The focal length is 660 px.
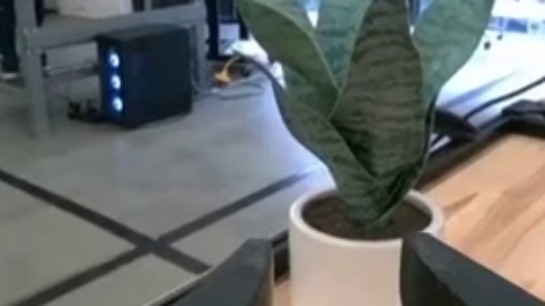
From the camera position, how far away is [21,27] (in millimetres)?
3274

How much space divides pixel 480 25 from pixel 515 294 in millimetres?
311

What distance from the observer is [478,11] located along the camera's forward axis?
0.369 metres

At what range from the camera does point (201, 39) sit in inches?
164.09

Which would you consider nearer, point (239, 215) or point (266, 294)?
point (266, 294)

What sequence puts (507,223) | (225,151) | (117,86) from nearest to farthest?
(507,223) → (225,151) → (117,86)

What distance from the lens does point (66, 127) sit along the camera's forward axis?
367.7cm

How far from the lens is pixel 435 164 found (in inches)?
26.24

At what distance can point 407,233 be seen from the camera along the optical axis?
39.5 centimetres

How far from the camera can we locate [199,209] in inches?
103.97

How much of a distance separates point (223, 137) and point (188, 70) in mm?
493

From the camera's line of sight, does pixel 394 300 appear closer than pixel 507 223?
Yes

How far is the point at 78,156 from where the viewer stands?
10.655 ft

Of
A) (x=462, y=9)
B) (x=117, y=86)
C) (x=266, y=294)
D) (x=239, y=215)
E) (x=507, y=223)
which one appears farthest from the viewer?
(x=117, y=86)

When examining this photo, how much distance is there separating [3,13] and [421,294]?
3.920 m

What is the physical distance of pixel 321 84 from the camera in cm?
36.0

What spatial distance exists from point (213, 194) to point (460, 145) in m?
2.117

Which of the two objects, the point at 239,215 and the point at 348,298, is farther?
the point at 239,215

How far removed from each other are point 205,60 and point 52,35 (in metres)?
1.137

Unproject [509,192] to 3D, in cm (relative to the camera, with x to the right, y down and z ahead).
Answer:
(22.5, 3.8, 62.9)

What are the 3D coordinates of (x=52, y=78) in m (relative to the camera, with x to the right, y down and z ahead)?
(-1.294, -0.438, 3.875)

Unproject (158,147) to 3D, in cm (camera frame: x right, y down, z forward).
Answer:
(-57.5, -2.7, 333.4)

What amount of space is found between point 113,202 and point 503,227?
2318 mm
